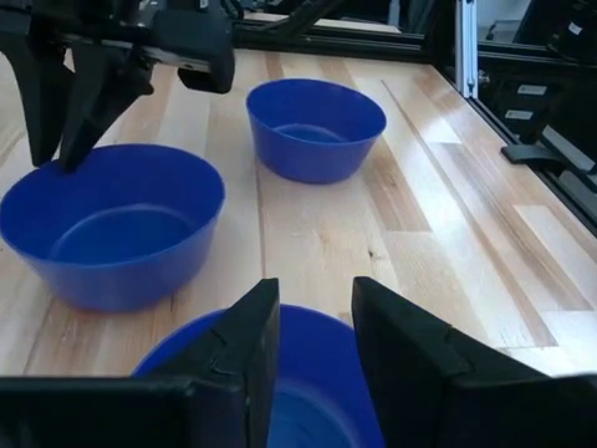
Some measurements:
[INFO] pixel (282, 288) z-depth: 25.2cm.
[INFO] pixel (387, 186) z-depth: 35.3cm.
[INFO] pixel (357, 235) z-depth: 29.9cm.
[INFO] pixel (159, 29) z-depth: 21.9cm.
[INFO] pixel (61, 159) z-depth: 23.9cm.
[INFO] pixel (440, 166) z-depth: 39.1cm.
